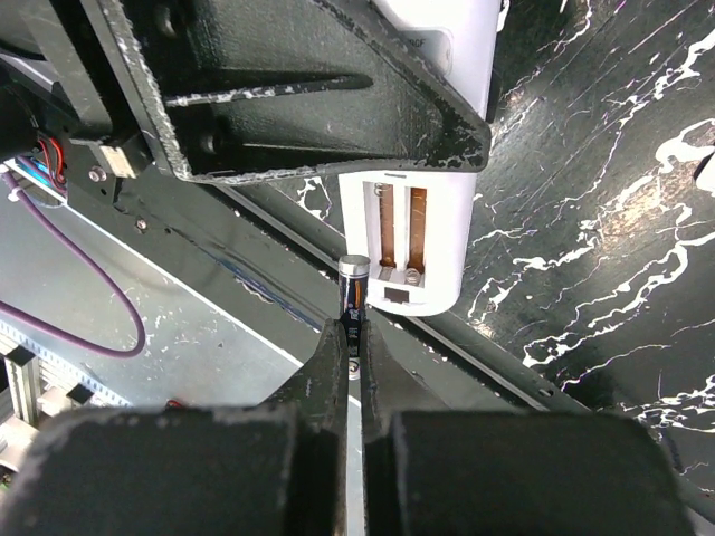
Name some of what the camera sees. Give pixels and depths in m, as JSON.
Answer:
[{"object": "battery", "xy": [353, 286], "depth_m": 0.132}]

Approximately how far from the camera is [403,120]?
0.108 metres

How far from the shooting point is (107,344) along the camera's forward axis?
1.880 ft

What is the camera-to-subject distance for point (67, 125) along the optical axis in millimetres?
354

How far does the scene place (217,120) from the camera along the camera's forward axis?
119mm

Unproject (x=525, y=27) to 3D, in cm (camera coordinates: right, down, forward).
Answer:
(8.3, -12.5, 22.0)

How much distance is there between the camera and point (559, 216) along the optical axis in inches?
10.69

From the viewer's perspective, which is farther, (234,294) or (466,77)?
(234,294)

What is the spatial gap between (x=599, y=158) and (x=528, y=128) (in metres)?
0.042

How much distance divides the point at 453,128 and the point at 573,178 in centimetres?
18.1

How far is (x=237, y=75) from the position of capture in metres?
0.106

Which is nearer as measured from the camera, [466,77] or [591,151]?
[466,77]

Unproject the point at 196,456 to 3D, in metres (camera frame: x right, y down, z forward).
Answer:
(-0.012, 0.013, 0.032)

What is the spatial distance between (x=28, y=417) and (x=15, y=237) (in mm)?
497

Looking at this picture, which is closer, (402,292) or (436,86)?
(436,86)

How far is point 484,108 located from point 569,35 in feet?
0.468

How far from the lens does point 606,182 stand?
0.822 feet

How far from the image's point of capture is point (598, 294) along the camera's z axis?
29.4 centimetres
